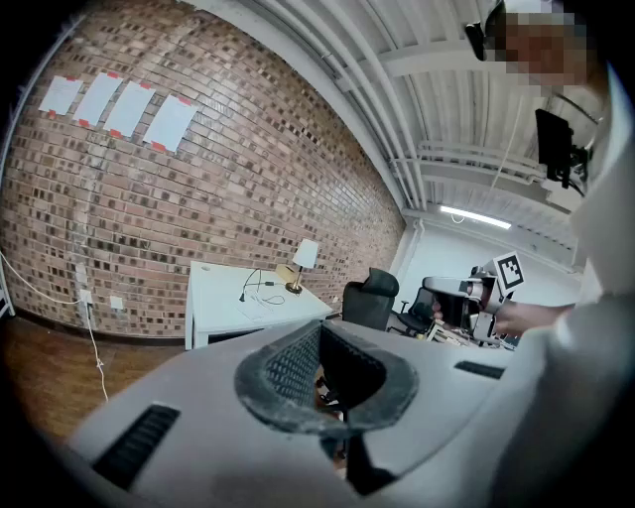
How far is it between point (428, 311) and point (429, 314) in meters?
0.056

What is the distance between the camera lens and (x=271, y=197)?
1.055 m

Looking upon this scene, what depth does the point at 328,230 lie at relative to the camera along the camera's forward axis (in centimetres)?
160.6

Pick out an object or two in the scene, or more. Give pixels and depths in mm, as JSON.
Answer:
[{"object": "lamp", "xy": [306, 257], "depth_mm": 992}]

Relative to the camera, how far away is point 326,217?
4.993ft

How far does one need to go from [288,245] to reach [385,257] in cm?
261.9

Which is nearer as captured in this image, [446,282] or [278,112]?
[446,282]

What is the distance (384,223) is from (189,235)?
2.744 m

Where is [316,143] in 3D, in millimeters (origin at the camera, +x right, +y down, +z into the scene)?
(-19, -900, 1143)

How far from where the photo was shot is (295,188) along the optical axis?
1165mm

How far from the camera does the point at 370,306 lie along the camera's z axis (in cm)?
94.3

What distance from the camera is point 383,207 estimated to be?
7.828 ft

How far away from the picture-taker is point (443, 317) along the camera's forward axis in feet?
0.736

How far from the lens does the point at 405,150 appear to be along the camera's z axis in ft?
5.266

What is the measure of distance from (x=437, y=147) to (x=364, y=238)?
1.708 meters

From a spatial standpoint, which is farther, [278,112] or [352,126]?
[352,126]

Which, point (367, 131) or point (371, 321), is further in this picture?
point (367, 131)

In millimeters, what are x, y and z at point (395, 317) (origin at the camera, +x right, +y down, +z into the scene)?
(1828, 1675, 3134)
